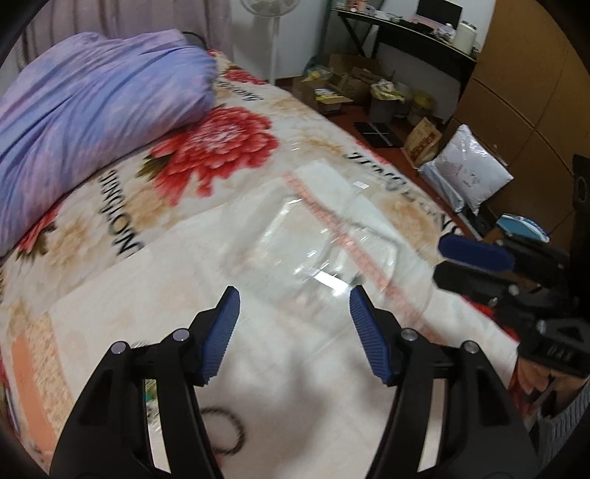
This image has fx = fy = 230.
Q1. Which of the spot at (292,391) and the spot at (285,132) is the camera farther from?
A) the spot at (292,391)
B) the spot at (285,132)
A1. B)

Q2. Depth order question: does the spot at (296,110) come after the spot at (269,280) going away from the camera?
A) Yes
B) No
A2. A)

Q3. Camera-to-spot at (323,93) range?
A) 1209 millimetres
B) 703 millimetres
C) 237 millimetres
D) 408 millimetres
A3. A)

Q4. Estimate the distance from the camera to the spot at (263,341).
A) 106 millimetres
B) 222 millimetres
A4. B)

